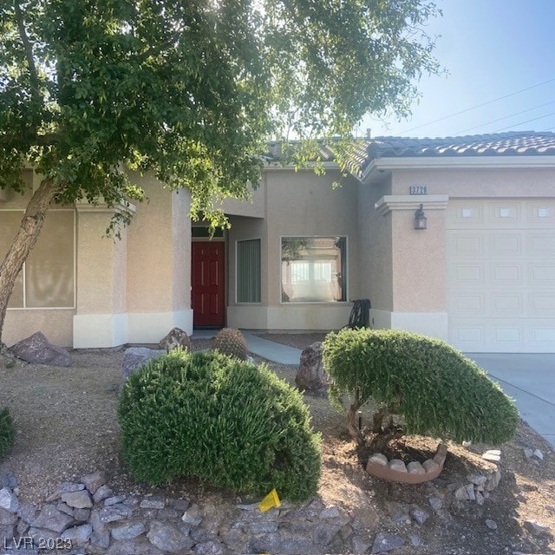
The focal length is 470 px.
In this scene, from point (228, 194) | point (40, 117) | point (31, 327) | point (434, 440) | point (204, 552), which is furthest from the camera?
point (31, 327)

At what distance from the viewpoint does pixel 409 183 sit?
8555mm

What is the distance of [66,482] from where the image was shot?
3344mm

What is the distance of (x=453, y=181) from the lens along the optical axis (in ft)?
28.0

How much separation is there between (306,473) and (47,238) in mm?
7612

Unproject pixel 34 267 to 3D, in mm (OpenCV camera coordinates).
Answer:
(-4578, -188, 8922)

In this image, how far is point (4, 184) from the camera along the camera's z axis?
7.09m

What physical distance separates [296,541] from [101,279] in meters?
6.72

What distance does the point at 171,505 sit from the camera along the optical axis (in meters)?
3.18

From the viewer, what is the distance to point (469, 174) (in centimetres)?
855

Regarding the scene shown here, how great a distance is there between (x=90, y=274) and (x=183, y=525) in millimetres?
6459

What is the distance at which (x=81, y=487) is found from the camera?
10.8ft

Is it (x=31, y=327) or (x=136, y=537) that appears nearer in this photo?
(x=136, y=537)

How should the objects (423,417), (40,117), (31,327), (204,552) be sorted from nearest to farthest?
(204,552)
(423,417)
(40,117)
(31,327)

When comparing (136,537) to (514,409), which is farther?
(514,409)

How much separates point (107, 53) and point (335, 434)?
4359mm

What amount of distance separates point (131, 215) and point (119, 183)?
167 cm

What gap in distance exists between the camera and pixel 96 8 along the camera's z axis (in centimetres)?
467

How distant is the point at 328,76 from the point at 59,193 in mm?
4106

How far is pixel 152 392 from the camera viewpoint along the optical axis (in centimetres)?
331

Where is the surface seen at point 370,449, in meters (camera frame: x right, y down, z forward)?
(0.81, 1.49, 4.10)

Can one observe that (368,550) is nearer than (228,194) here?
Yes

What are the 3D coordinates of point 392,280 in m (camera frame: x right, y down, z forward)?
(2.06, 0.05, 8.52)
